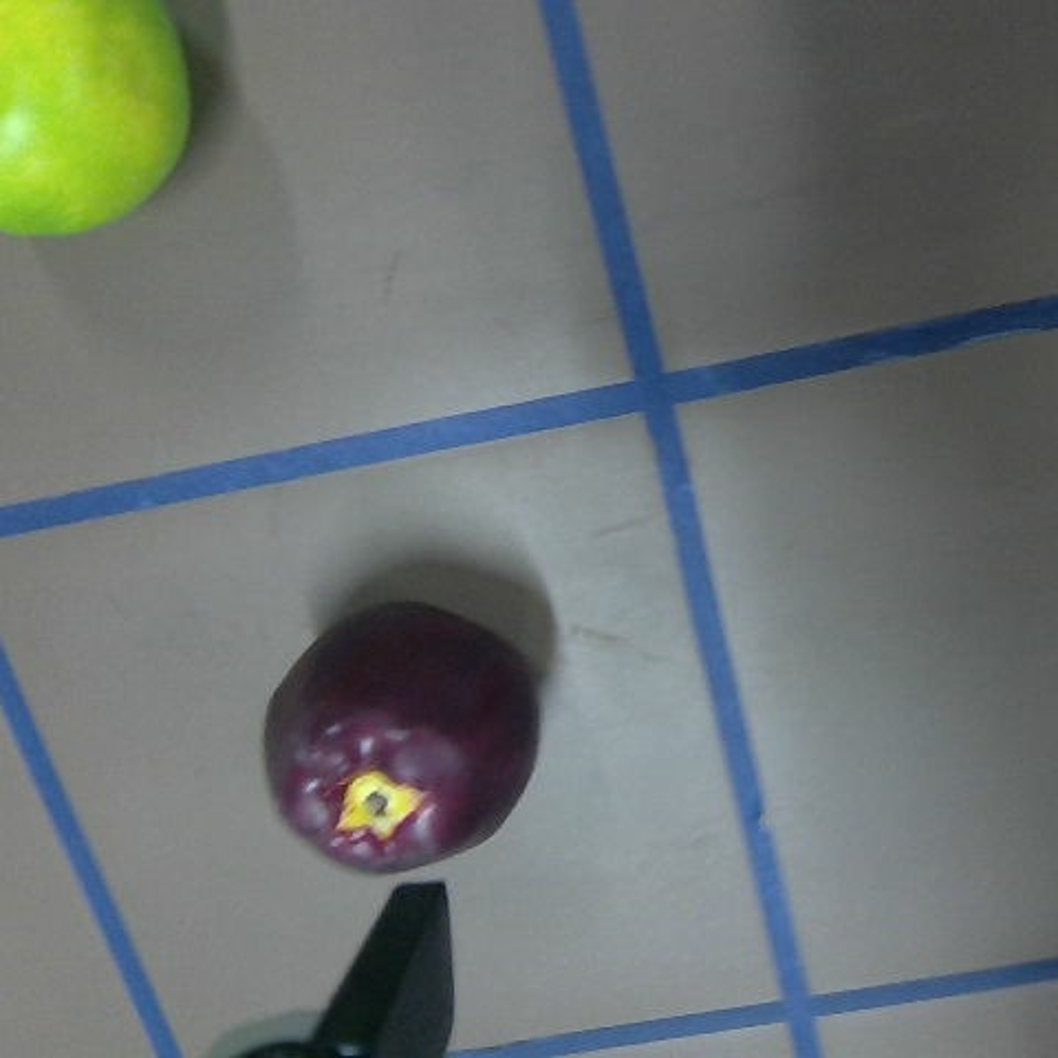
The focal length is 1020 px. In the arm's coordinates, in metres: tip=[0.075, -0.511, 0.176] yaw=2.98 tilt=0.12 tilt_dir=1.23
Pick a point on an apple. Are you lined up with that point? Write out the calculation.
Apple: pixel (402, 717)
Where the gripper would land: (729, 582)
Error right in the picture ≈ -0.090 m
Error up in the picture ≈ -0.019 m
Picture right, in the arm's axes = (cos(yaw), sin(yaw)) = (cos(2.98), sin(2.98)) = (-0.987, 0.161)
Picture up, in the arm's axes = (-sin(yaw), cos(yaw)) = (-0.161, -0.987)
Move = error right × picture right + error up × picture up = -0.090 × (-0.987, 0.161) + (-0.019) × (-0.161, -0.987) = (0.092, 0.004) m
Target = tip + move = (0.075, -0.511) + (0.092, 0.004) = (0.167, -0.507) m
Length of the move = √(0.092² + 0.004²) = 0.092 m
Lined up (within 0.02 m)? 0.092 ≥ 0.02, so no
